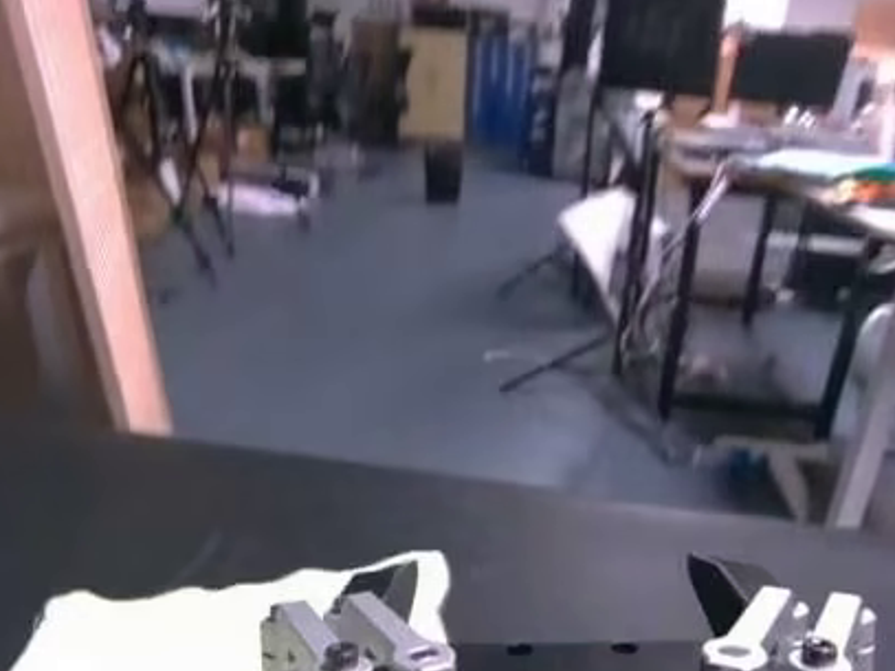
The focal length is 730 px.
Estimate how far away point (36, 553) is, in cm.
33.3
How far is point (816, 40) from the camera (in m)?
3.227
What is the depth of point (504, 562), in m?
0.349
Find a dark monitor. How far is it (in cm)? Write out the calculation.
Pixel: (788, 71)
Edge pixels: (789, 107), (793, 34)
Size in pixels = sqrt((793 - 789)^2 + (107 - 34)^2) = 73 px
Physical size: about 31.0 cm
Distance from the camera = focal length * physical size / size in pixels = 730 * 31.0 / 73 = 310.0 cm
